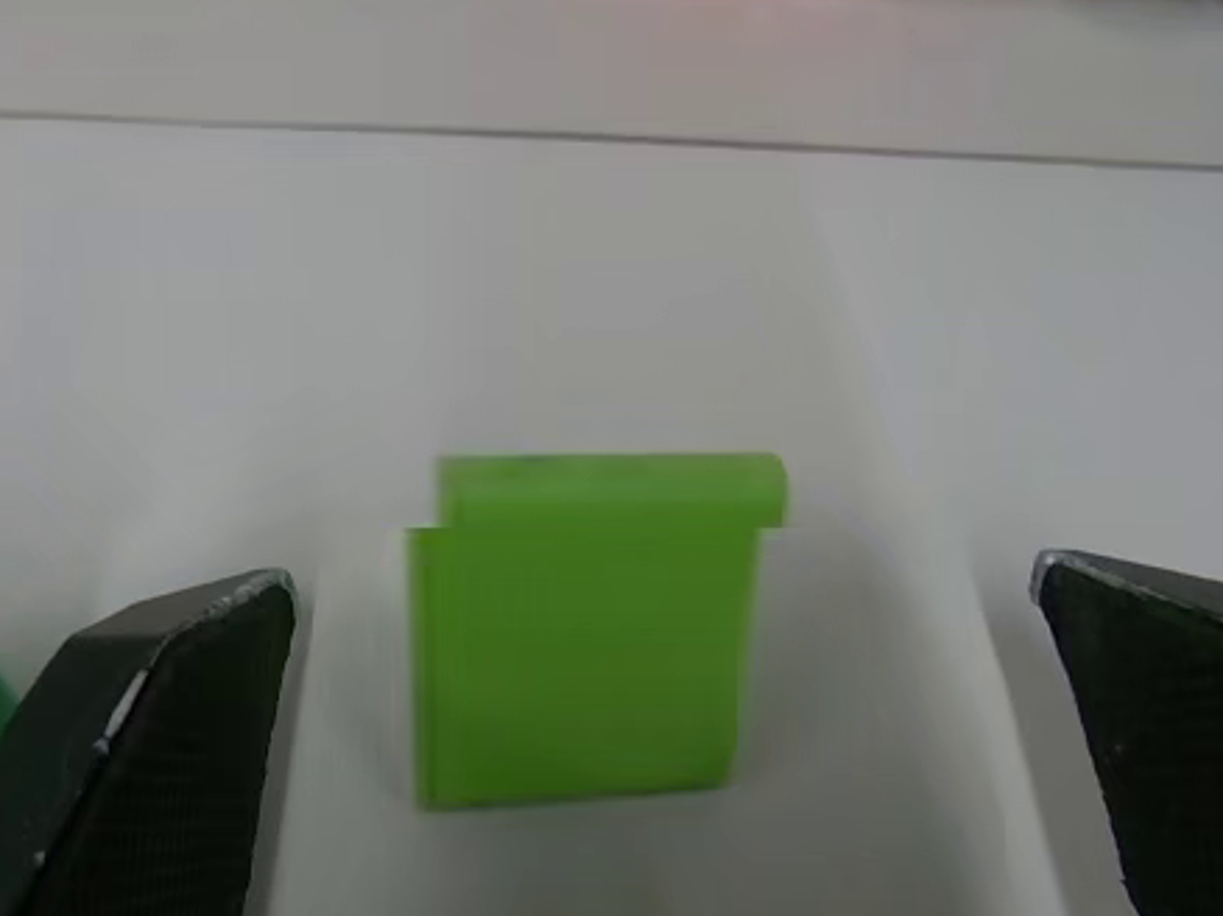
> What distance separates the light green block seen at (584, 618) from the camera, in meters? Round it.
0.10
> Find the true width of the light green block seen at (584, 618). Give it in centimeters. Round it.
3
